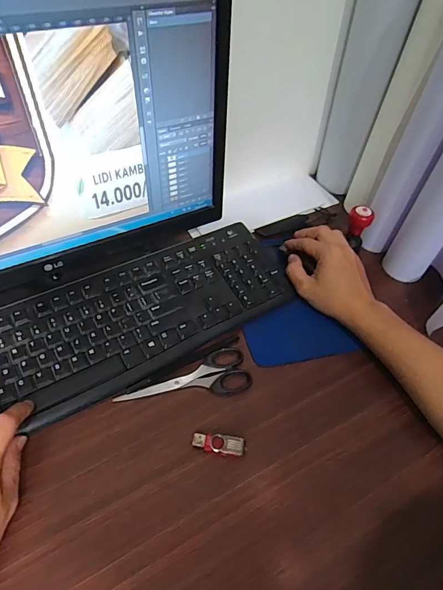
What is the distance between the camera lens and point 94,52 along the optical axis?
0.319 metres

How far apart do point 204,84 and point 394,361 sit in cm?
36.4

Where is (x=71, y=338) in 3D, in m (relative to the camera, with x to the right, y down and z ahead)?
(-0.171, 0.050, 0.437)

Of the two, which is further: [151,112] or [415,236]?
[415,236]

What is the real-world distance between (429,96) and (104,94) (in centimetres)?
36.4

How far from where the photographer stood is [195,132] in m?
0.414

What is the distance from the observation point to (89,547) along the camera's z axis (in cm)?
33.0

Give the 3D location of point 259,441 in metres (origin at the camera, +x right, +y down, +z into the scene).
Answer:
(0.040, 0.153, 0.400)

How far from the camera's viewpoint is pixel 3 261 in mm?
398

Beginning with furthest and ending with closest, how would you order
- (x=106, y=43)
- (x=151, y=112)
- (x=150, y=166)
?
(x=150, y=166) > (x=151, y=112) > (x=106, y=43)

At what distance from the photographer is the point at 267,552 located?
0.340 meters

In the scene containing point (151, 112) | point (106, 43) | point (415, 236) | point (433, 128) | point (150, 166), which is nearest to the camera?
point (106, 43)

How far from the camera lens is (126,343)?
44.3 cm

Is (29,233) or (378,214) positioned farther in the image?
(378,214)

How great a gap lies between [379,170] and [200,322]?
355 mm

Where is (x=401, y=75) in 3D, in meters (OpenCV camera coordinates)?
(0.237, -0.289, 0.511)

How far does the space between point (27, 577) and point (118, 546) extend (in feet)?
0.238

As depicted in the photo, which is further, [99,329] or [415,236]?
[415,236]

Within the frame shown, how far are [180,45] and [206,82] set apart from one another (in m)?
0.041

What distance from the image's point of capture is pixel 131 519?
0.348 metres

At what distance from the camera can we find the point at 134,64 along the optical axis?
1.114 feet

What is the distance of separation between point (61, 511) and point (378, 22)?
0.660 metres

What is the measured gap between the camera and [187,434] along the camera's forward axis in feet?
1.310
